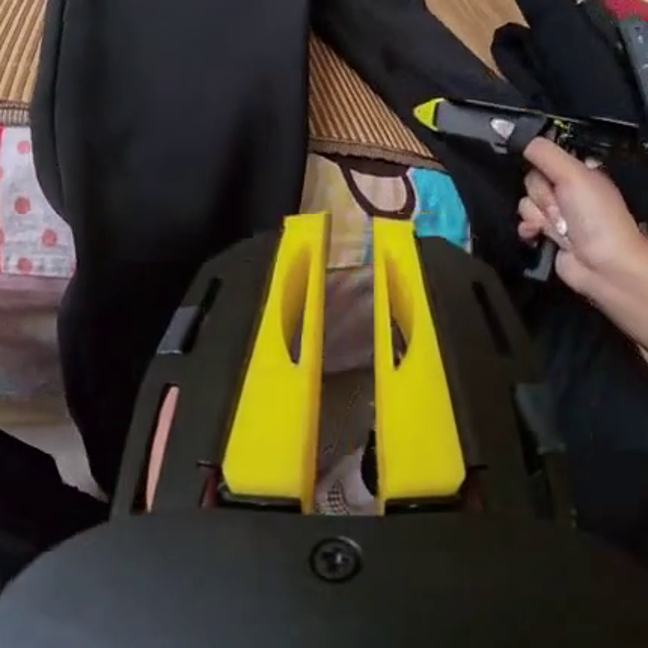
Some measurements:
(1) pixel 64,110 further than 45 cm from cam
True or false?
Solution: false
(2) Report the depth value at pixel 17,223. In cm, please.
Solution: 25.2 cm
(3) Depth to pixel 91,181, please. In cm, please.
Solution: 24.7 cm
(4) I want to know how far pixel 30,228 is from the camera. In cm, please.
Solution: 25.8 cm
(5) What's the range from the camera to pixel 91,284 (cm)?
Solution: 25.8 cm
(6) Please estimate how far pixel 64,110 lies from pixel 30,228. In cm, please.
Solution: 8.5 cm
